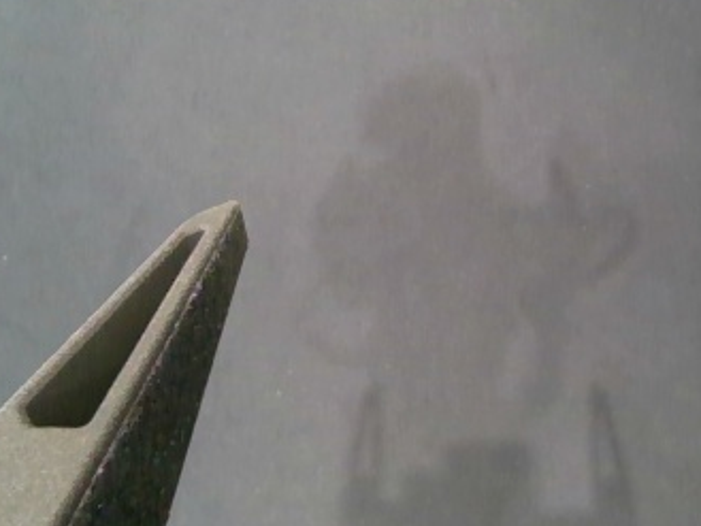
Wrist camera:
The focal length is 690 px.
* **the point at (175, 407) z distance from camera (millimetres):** 97
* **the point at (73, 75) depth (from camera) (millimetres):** 391
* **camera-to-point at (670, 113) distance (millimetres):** 330
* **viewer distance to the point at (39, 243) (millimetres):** 375
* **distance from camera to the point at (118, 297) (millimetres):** 99
